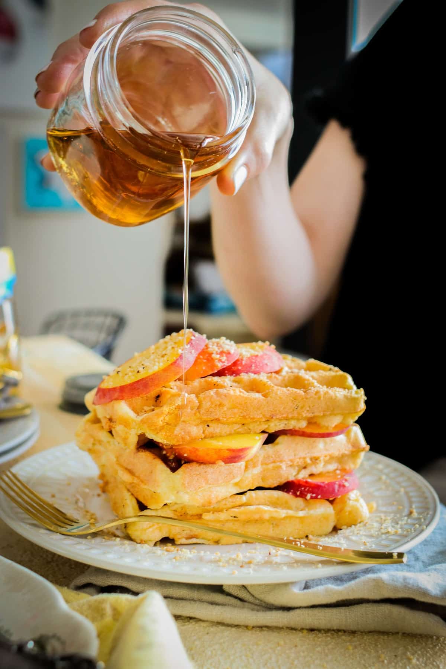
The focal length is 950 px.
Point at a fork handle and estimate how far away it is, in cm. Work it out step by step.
Location: (261, 540)
Opposite edges: (65, 532), (405, 561)
Apparent size = sqrt((405 - 65)^2 + (561 - 532)^2) = 341 px
Physical size ≈ 15.8 cm
Distance = focal length * physical size / apparent size = 950 * 15.8 / 341 = 44.0 cm
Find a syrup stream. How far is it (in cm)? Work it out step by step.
Location: (186, 250)
Opposite edges: (184, 398), (188, 158)
Apparent size = sqrt((188 - 184)^2 + (398 - 158)^2) = 240 px
Physical size ≈ 11.7 cm
Distance = focal length * physical size / apparent size = 950 * 11.7 / 240 = 46.3 cm
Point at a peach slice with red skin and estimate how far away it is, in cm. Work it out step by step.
Location: (152, 367)
Opposite edges: (93, 402), (205, 338)
Apparent size = sqrt((205 - 93)^2 + (402 - 338)^2) = 129 px
Physical size ≈ 6.8 cm
Distance = focal length * physical size / apparent size = 950 * 6.8 / 129 = 50.1 cm
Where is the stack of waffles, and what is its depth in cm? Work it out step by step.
Location: (226, 441)
Opposite edges: (82, 425), (361, 457)
Apparent size = sqrt((361 - 82)^2 + (457 - 425)^2) = 281 px
Physical size ≈ 14.5 cm
Distance = focal length * physical size / apparent size = 950 * 14.5 / 281 = 49.0 cm
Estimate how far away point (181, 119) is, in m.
0.495
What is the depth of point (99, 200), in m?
0.477
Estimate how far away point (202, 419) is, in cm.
47.6
